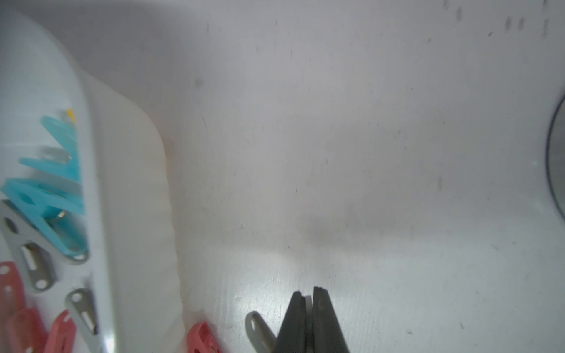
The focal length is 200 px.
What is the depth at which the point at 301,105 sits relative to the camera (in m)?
0.14

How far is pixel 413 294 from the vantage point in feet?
0.49

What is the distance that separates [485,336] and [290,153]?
0.20 metres

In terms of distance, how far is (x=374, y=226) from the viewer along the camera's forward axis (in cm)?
14.6

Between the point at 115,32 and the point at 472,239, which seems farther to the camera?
the point at 472,239

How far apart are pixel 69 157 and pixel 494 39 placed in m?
0.31

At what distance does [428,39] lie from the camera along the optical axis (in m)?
0.15

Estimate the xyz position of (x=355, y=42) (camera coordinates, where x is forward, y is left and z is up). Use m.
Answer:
(0.142, -0.049, 0.092)

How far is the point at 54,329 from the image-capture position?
122 mm

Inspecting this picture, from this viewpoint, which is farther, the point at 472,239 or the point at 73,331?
the point at 472,239

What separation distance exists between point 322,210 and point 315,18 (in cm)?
12.7

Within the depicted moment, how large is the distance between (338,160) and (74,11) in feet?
0.64

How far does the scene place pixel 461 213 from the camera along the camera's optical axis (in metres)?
0.15

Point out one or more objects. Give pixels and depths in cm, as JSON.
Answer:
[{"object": "grey clothespin", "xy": [257, 327], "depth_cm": 10.8}]

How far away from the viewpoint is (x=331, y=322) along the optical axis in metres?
0.07

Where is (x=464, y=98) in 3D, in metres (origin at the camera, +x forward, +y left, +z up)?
(0.149, -0.133, 0.057)

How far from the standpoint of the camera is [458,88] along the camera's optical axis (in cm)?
14.8
